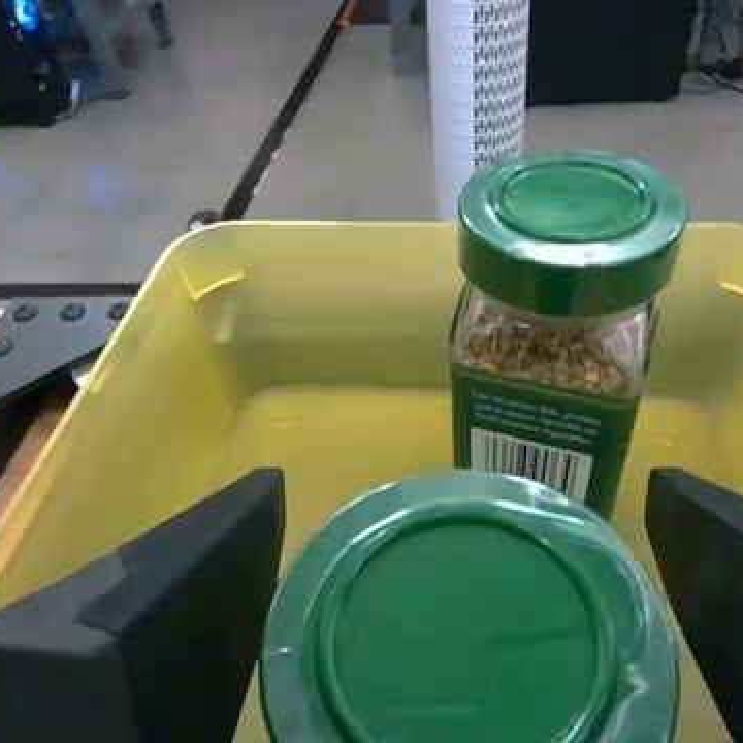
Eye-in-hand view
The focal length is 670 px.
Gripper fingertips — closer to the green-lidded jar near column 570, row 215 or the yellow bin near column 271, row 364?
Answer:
The green-lidded jar.
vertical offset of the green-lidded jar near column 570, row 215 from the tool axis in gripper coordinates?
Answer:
Up 41 mm.
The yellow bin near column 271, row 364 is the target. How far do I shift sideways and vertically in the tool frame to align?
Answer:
Left 61 mm, down 23 mm.
